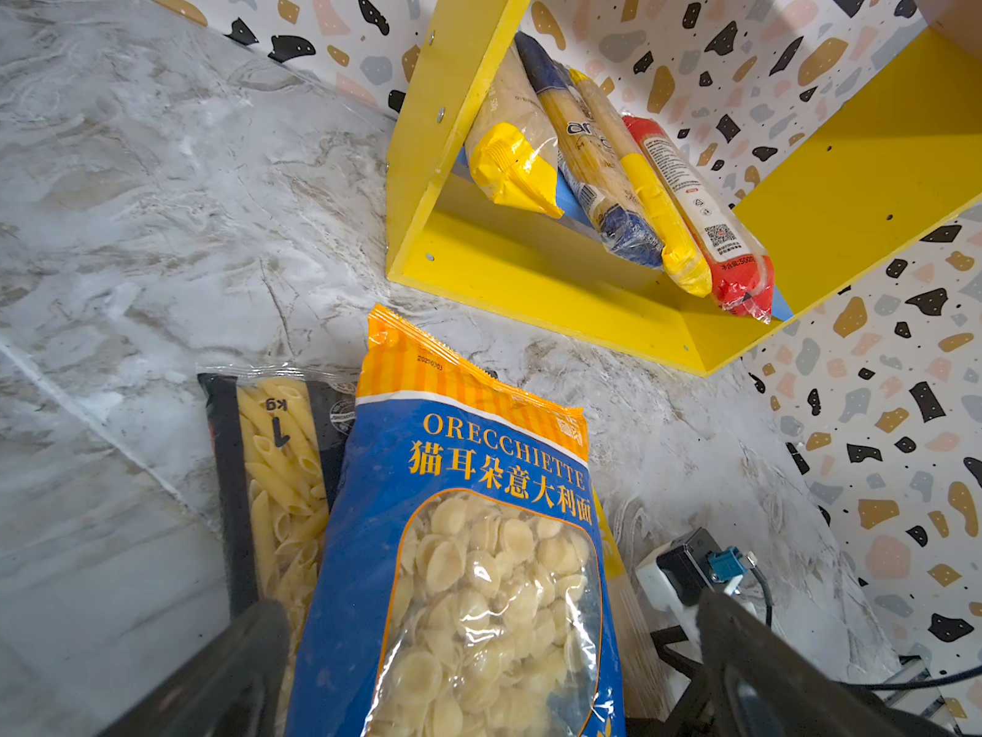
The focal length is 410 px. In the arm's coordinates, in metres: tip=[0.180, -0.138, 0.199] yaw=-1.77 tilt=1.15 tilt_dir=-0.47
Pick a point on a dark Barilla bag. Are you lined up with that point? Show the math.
Dark Barilla bag: pixel (270, 486)
Spot straight below the gripper: (365, 662)
Offset right in the picture ≈ -0.049 m
Offset up in the picture ≈ 0.079 m
Picture right, in the arm's axes = (cos(yaw), sin(yaw)) = (cos(-1.77), sin(-1.77)) = (-0.198, -0.980)
Picture up, in the arm's axes = (-sin(yaw), cos(yaw)) = (0.980, -0.198)
Move = offset right × picture right + offset up × picture up = -0.049 × (-0.198, -0.980) + 0.079 × (0.980, -0.198) = (0.087, 0.032) m
Target = tip + move = (0.180, -0.138) + (0.087, 0.032) = (0.267, -0.106) m
Distance to move = √(0.087² + 0.032²) = 0.093 m
Lined up (within 0.02 m)? 0.093 ≥ 0.02, so no
